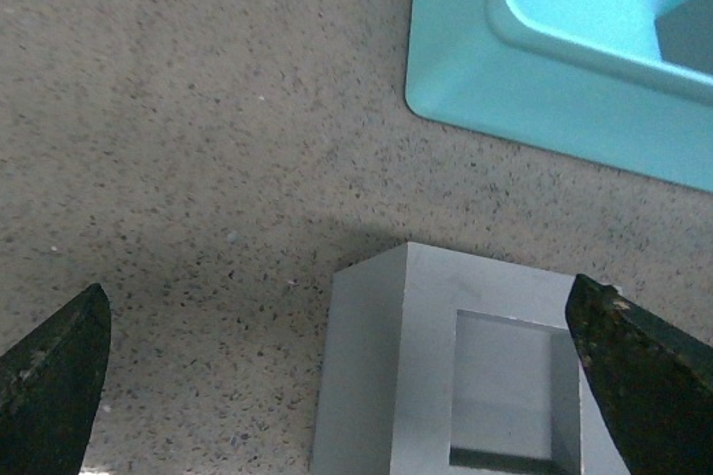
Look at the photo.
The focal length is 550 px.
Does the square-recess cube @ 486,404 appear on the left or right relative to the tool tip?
Right.
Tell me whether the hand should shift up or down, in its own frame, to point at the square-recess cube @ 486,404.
Down.
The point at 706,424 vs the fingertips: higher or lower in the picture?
Lower.
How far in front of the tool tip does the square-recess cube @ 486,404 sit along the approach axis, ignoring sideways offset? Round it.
5 cm.
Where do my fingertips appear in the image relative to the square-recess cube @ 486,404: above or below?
Above.
